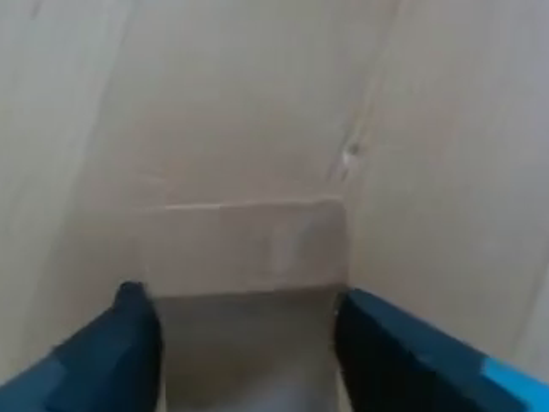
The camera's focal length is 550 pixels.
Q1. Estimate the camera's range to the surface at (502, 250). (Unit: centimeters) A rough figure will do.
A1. About 11 cm from the camera.

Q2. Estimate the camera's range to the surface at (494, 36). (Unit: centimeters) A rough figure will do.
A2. About 10 cm from the camera.

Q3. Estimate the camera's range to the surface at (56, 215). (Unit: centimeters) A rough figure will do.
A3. About 10 cm from the camera.

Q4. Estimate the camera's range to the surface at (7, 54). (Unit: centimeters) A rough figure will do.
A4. About 9 cm from the camera.

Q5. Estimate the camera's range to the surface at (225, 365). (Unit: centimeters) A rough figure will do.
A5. About 9 cm from the camera.

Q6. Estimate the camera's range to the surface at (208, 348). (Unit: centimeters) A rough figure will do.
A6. About 9 cm from the camera.

